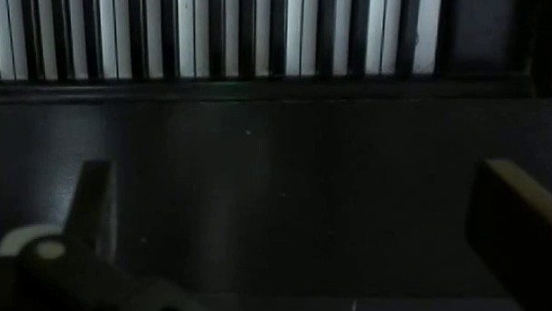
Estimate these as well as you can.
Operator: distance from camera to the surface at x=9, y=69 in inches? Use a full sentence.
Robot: The picture puts the surface at x=9, y=69 at a depth of 22.3 inches.
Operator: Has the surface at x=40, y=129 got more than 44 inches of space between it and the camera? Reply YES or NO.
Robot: NO.
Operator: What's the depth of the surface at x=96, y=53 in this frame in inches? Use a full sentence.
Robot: The camera sees the surface at x=96, y=53 at a depth of 22.4 inches.
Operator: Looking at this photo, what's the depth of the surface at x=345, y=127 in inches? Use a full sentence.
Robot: Along the camera's viewing axis, the surface at x=345, y=127 is 21.1 inches out.
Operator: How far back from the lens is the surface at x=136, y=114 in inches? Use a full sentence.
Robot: By my estimate, the surface at x=136, y=114 is 20.4 inches from the camera.
